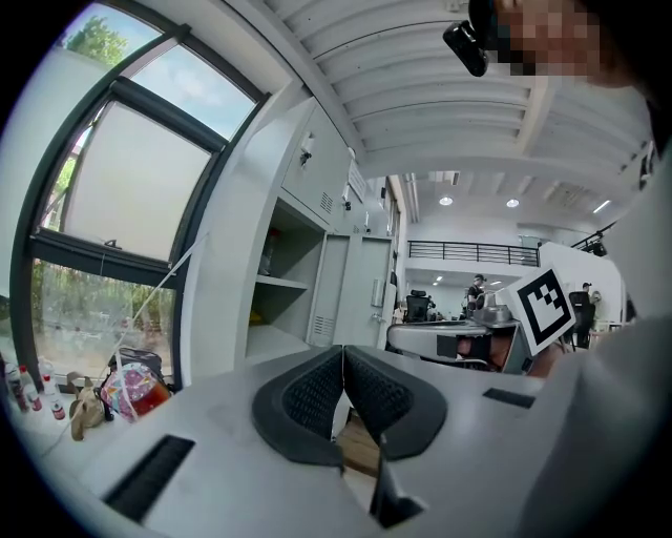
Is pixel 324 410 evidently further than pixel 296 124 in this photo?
No

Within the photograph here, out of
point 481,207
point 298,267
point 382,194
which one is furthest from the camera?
point 481,207

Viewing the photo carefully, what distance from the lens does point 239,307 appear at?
0.32 meters

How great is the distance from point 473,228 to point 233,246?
7.45 meters

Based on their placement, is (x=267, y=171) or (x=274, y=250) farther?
(x=274, y=250)

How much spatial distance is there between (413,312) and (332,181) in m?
3.38

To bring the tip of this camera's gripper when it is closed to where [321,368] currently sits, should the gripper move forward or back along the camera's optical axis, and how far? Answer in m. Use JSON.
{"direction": "back", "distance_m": 0.031}

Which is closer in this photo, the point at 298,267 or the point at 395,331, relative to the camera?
the point at 395,331

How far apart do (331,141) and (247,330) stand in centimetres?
73.3

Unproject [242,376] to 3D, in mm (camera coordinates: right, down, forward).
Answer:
(-45, 51, 59)

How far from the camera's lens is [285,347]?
47.5 cm

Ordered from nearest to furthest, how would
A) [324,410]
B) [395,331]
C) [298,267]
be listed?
[324,410] → [395,331] → [298,267]

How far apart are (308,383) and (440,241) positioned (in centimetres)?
709.2

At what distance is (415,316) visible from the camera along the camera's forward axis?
10.503 feet

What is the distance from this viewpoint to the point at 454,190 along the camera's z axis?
14.457 ft

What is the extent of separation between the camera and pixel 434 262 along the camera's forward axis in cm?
583.1

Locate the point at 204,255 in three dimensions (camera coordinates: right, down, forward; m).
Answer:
(-0.544, -0.051, 0.530)

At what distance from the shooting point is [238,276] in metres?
0.34

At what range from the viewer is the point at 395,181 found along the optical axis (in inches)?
180.76

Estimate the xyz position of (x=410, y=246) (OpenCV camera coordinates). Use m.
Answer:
(3.002, -0.936, 6.341)

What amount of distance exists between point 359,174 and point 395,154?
4.125 feet

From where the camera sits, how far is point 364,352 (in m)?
0.09

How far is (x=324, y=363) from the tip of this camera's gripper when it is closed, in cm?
3.2

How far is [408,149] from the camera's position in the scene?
1501 millimetres

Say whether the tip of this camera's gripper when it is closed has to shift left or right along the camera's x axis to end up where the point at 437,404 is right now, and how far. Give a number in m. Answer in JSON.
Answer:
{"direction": "right", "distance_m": 0.030}

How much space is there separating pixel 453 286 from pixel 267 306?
6.73m

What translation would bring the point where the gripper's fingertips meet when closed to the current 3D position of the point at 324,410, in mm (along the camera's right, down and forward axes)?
(-16, 30, -35)
